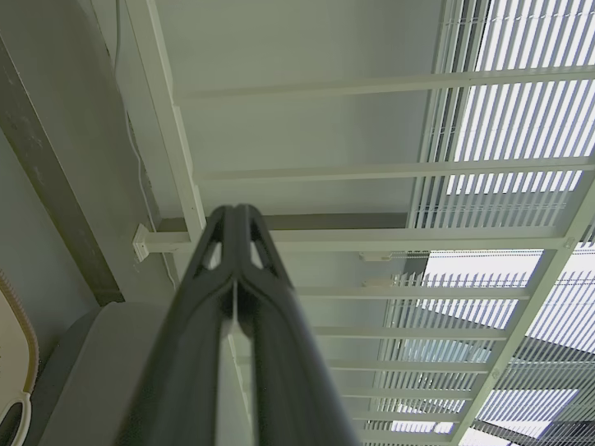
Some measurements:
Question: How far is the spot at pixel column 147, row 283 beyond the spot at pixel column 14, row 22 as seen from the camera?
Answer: 54.5 cm

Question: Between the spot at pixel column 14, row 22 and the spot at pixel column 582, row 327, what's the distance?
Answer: 180.5 cm

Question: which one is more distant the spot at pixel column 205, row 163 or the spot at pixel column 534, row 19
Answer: the spot at pixel column 205, row 163

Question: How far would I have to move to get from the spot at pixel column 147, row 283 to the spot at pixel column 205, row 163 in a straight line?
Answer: 38.1 cm

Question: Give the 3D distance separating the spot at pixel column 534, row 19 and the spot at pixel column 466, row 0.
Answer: 14.8 cm

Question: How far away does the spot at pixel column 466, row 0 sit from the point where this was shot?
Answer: 83.8 cm

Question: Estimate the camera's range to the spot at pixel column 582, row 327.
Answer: 150.9 cm

